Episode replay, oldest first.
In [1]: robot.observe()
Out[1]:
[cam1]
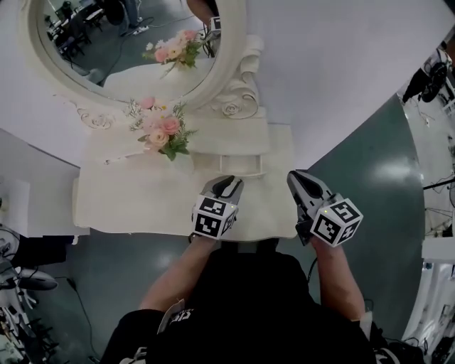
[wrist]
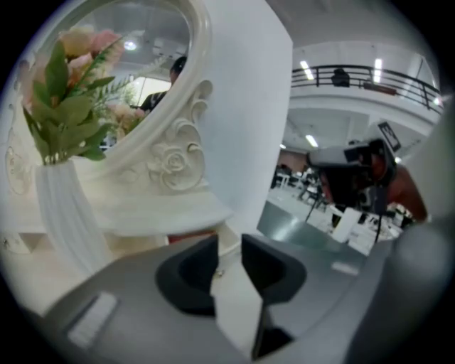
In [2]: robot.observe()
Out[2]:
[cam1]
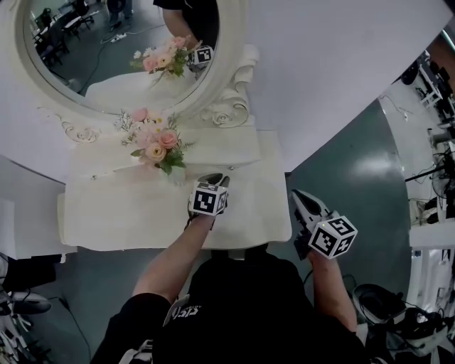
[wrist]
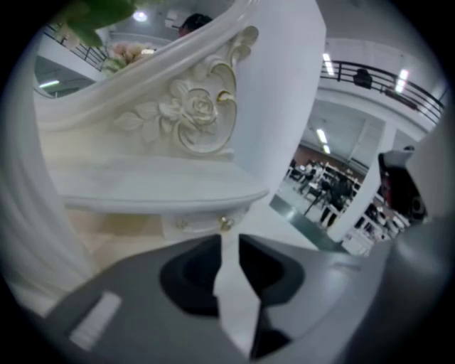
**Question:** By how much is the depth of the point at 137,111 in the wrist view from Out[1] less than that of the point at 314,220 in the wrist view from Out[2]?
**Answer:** 198.0 cm.

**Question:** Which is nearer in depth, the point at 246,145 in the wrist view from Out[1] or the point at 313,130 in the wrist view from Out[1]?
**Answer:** The point at 246,145 in the wrist view from Out[1].

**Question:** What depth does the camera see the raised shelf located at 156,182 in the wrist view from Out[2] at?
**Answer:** 11.0 cm.

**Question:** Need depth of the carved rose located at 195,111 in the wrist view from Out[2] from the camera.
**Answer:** 14.8 cm.

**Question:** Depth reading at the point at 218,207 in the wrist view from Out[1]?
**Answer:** 27.2 cm.

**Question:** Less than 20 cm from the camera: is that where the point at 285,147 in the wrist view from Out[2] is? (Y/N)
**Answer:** N.

